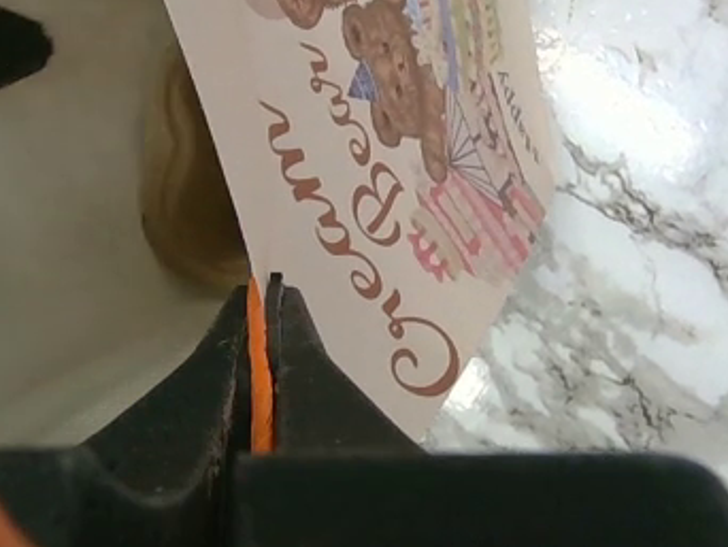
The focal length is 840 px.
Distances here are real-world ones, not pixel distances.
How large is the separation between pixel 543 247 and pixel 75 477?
37.7cm

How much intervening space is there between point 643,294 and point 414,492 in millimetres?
390

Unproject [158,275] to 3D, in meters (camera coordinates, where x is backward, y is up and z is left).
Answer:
(-0.286, -0.001, 0.071)

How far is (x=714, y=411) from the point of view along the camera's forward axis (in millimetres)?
411

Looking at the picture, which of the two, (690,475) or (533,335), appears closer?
(690,475)

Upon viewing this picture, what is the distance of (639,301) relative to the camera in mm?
403

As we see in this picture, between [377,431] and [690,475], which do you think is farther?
[377,431]

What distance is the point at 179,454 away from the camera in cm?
7.6

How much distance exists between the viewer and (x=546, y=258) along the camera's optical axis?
1.320 feet

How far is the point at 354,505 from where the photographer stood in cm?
3.3

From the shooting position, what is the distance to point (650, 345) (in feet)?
1.335

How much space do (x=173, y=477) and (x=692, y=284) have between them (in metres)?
0.370

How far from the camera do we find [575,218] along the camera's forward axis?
39.7cm

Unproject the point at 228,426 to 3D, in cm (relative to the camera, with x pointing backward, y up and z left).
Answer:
(-8.8, -1.6, 1.4)

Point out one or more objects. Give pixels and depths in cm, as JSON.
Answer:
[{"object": "marble desk", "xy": [724, 103], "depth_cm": 38.0}]

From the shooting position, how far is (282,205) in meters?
0.159

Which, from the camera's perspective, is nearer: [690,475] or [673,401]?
[690,475]
